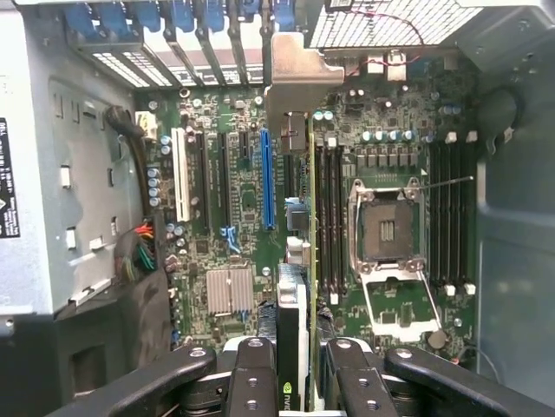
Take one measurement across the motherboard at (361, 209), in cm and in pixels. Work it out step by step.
Real span ≈ 30.5 cm
Opposite edges: (164, 211), (474, 208)
Span in the image = sqrt((474 - 164)^2 + (211 - 208)^2) = 310 px
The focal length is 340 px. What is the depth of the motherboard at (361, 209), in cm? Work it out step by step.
Distance = focal length * real span / span in the image = 340 * 30.5 / 310 = 33.5 cm
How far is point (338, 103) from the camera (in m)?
0.326
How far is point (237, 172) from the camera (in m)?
0.330
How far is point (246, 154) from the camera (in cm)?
32.2
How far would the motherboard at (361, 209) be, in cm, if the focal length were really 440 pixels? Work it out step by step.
Distance = focal length * real span / span in the image = 440 * 30.5 / 310 = 43.3 cm
